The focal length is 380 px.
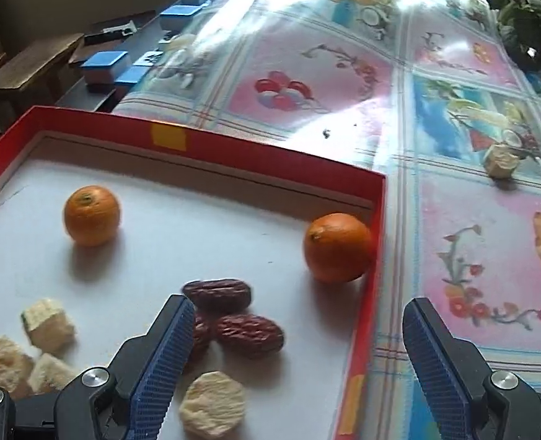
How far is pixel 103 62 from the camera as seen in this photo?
0.308m

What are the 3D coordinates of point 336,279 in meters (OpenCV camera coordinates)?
(0.031, 0.028, 0.178)

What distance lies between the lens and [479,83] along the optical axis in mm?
332

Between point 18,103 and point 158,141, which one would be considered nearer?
point 158,141

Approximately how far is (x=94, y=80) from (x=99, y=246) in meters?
0.201

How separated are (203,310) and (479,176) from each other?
21.1cm

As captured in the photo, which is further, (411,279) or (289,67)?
(289,67)

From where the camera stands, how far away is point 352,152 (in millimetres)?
265

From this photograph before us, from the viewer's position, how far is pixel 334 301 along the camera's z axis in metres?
0.186

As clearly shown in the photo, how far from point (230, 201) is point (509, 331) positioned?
0.177 m

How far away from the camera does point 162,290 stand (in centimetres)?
18.6

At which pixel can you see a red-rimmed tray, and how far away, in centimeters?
[359,363], 14.5 centimeters

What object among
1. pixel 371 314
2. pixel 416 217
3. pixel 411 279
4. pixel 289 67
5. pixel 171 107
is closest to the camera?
pixel 371 314

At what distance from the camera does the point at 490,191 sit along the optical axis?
23.7cm

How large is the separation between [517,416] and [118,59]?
368 millimetres

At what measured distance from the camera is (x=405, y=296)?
0.627ft

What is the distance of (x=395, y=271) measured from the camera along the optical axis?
0.662 ft

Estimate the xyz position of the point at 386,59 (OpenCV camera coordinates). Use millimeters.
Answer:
(112, -158, 339)
